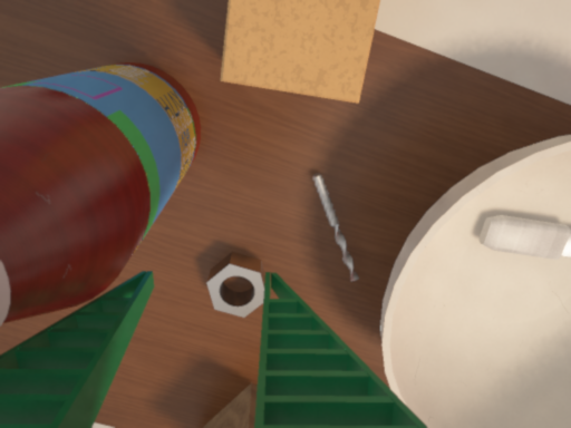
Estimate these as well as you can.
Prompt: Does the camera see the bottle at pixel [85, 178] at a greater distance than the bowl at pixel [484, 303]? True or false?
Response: False.

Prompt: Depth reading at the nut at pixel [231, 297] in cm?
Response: ~22.9 cm.

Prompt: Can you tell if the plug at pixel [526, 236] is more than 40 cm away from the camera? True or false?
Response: False.

